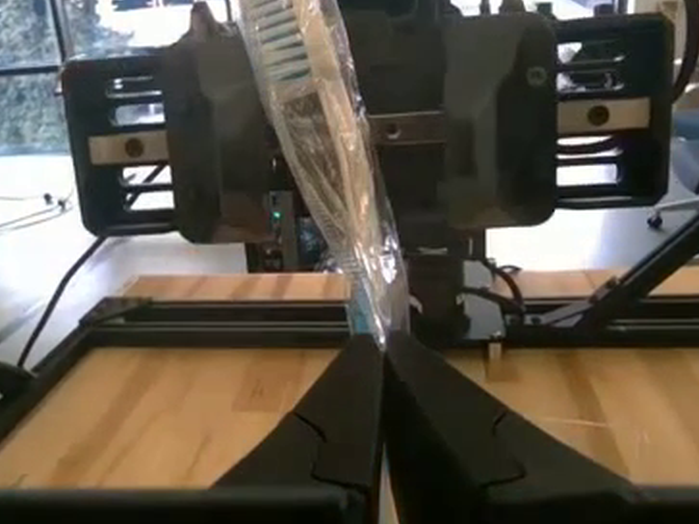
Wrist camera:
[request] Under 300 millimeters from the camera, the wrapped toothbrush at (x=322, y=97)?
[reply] yes
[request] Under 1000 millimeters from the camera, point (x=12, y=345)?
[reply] no
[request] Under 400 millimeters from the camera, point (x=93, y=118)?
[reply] yes
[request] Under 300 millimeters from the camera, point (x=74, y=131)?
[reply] yes
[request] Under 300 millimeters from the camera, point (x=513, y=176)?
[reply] yes
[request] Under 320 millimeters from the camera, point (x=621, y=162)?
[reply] yes
